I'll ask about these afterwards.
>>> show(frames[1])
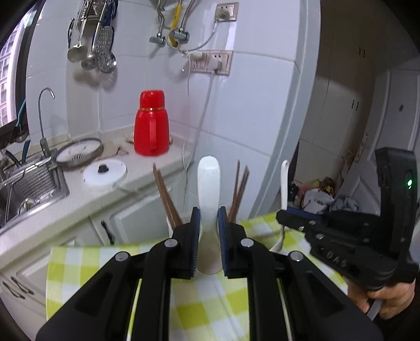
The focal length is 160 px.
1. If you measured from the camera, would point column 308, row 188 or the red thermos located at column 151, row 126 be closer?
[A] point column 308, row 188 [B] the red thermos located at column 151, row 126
B
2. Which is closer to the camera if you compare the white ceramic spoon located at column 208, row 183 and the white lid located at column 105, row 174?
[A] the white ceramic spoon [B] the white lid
A
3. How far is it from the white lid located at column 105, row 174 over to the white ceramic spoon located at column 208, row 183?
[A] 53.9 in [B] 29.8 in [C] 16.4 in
C
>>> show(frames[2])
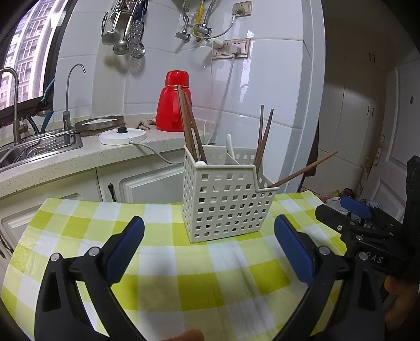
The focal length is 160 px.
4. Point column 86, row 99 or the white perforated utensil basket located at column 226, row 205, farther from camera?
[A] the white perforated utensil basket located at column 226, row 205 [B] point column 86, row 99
B
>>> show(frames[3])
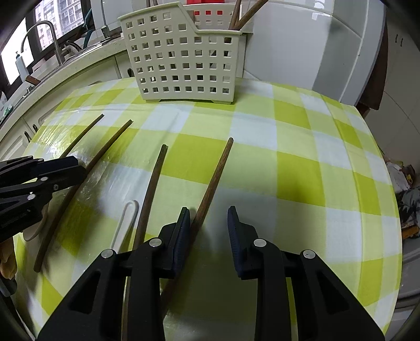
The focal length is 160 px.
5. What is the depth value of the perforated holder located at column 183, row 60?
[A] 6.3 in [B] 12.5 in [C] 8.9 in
A
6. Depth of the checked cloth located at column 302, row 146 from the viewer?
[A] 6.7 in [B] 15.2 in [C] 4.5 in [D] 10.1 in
A
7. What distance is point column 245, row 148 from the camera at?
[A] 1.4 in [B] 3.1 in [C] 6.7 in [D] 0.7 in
C
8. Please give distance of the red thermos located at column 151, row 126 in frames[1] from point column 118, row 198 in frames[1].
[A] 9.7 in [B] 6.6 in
A
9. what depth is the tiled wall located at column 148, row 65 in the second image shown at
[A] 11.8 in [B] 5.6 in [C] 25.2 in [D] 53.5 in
C
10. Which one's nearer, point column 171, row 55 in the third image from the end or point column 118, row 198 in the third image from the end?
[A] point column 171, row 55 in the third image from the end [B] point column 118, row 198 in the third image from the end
B
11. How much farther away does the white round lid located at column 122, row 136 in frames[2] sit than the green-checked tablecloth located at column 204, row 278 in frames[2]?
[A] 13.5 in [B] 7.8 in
B
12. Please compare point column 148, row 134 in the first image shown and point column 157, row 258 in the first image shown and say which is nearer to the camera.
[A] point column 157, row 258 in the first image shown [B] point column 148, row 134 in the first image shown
A
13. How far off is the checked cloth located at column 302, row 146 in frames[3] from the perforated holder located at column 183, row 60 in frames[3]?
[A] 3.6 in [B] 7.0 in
B
